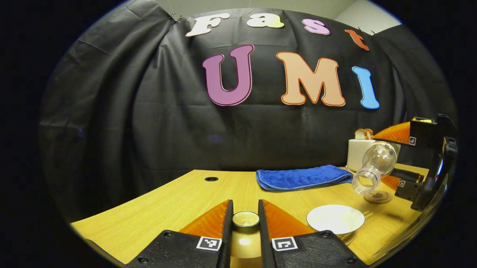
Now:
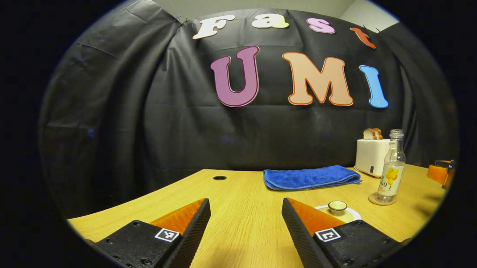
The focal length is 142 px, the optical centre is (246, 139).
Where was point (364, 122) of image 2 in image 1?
[356, 122]
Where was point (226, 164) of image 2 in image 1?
[217, 165]
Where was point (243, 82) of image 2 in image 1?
[236, 80]
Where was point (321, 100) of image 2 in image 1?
[314, 100]
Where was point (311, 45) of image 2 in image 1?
[305, 45]
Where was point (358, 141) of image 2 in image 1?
[350, 141]
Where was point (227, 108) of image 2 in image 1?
[219, 107]
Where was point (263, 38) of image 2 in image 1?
[257, 37]
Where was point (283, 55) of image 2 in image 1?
[277, 54]
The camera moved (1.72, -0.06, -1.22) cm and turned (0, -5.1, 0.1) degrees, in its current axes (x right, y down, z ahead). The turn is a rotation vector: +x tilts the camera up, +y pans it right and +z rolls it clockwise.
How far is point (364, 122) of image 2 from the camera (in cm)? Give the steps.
Match in image 1: (356, 122)
Lens distortion: too large to triangulate
Estimated depth ~ 49.9 cm
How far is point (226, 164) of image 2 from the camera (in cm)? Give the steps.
Match in image 1: (217, 165)
Lens distortion: small
Without the rotation = (217, 165) rotated by (0, 5.1, -0.1) degrees = (230, 165)
Disparity in x = 230 - 226 = 4 px, too small to triangulate
Estimated depth ~ 65.9 cm
